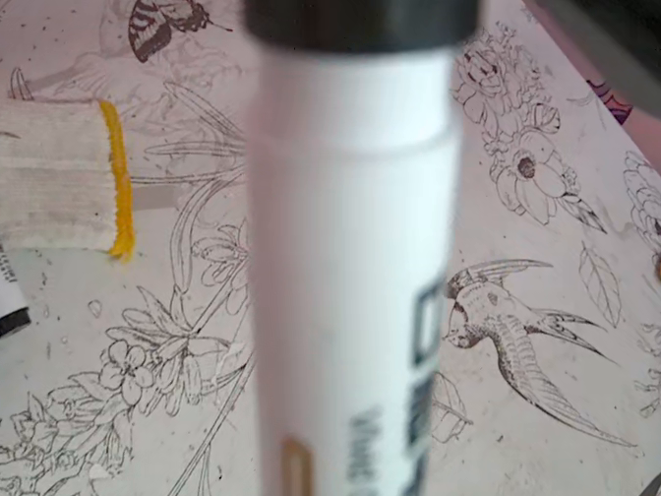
Any idea how far the surface at <513, 189> is from the surface at <621, 154>?
=> about 17.0 cm
What's the camera's distance to the surface at <17, 186>?
=> about 26.2 cm
How far does the camera sit from the surface at <64, 413>?
=> about 25.0 cm
Please compare the surface at <513, 189> and the surface at <183, 279> and say which is nearer to the camera.
=> the surface at <183, 279>
Where along the depth axis is the surface at <621, 154>, counting from the camera?
=> about 56.8 cm
